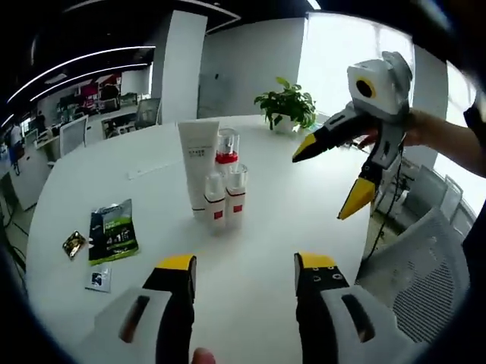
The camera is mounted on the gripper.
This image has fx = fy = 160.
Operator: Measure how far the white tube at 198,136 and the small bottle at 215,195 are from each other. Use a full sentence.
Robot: The real-world distance between the white tube at 198,136 and the small bottle at 215,195 is approximately 3.5in.
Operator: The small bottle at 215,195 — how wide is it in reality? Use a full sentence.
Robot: To grasp the small bottle at 215,195, the gripper must open about 1.1in.
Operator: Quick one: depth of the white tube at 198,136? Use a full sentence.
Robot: Looking through the camera, the white tube at 198,136 is about 8.4in away.
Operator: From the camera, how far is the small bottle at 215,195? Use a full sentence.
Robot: From the lens, the small bottle at 215,195 is about 9.0in away.
